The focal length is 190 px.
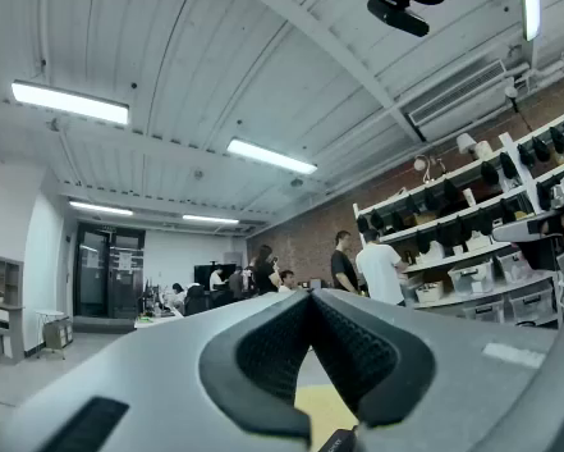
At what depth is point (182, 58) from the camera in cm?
121.0

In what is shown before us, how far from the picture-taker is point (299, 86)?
1.624 metres

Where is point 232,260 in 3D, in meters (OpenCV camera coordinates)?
(-1.374, 0.963, 5.392)

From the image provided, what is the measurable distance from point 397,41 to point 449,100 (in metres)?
1.009

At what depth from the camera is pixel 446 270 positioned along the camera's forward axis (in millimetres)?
1955

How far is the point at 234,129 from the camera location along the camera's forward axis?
2.177 meters

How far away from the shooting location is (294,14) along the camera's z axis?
0.846 metres

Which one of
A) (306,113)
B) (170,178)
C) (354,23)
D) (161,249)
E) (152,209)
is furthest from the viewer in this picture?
(161,249)

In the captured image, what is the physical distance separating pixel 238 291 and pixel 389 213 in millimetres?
3689

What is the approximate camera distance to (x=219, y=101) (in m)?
1.739

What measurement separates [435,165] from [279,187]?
2794 mm

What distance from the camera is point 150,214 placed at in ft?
13.425

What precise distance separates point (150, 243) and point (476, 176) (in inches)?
252.15

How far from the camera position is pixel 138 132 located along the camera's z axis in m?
1.967

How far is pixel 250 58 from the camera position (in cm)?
130.1

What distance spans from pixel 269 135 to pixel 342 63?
4.341ft

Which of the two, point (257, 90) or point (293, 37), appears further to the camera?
point (257, 90)

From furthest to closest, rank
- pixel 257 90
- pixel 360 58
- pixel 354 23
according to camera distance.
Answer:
pixel 257 90 > pixel 360 58 > pixel 354 23

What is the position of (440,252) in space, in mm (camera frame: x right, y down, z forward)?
(1681, 354, 1696)

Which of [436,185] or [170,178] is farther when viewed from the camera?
[170,178]

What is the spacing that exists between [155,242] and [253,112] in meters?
4.249

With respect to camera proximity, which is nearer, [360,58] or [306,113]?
[360,58]

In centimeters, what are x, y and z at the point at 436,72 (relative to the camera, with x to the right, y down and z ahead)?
(168.0, -165.2, 129.6)
